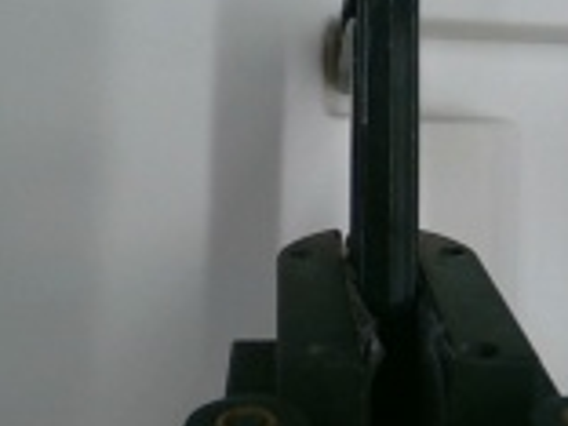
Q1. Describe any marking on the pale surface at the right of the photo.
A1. It has a faint rectangular outline with soft edges, like a recessed or raised panel.

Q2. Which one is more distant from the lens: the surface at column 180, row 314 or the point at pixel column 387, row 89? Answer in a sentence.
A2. When the surface at column 180, row 314 and the point at pixel column 387, row 89 are compared by camera distance, the farther is the surface at column 180, row 314.

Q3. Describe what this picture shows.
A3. A dark gripper holds a long, straight black object upright in front of a blurry white surface that looks like a door or panel.

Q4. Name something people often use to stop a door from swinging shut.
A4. People often use a rubber wedge to hold a door open.

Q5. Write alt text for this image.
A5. Close-up of a black gripper clasping a slim dark bar against a pale, out-of-focus background.

